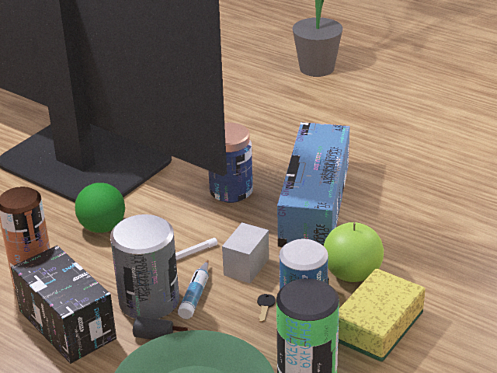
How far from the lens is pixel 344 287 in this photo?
126.9 cm

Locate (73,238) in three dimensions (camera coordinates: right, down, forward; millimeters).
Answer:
(-233, 70, 1364)

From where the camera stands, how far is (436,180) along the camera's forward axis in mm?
1453

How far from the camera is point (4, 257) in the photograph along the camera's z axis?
133.5 centimetres

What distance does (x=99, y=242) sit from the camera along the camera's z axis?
1.357 meters

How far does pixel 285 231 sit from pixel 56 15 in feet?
1.354

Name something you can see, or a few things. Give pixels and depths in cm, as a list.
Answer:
- can [22, 224]: 120.4 cm
- ball [99, 207]: 133.0 cm

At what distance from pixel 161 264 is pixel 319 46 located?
618mm

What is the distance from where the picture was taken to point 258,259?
1.284 metres

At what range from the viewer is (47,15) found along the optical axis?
135.1 centimetres

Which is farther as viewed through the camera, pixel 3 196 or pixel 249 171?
pixel 249 171

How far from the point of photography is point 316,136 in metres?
1.430

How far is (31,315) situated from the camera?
121.6 cm

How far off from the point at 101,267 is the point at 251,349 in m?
0.261

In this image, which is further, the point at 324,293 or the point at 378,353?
the point at 378,353

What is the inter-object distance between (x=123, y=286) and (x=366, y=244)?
296 mm

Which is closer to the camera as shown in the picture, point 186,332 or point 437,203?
point 186,332

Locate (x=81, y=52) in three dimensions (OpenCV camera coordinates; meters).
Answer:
(-0.226, -0.182, 1.389)
